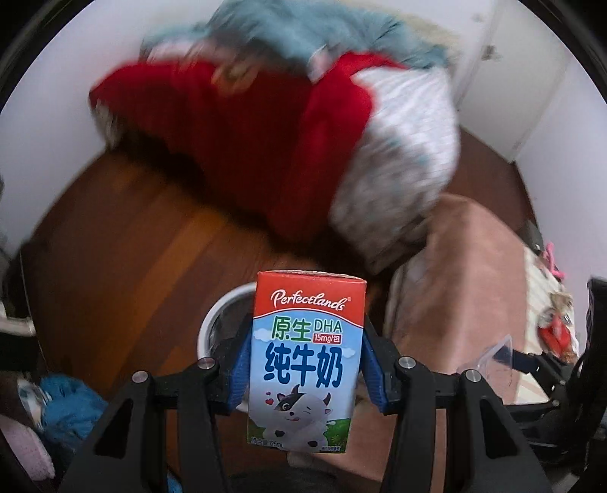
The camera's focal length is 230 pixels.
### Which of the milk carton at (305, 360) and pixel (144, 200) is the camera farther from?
Pixel (144, 200)

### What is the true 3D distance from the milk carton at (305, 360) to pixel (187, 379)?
Approx. 48 mm

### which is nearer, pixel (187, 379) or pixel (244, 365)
Pixel (187, 379)

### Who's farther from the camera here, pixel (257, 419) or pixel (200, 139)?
Pixel (200, 139)

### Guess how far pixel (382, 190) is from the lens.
Approx. 465 mm

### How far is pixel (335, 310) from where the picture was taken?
Approx. 96 mm

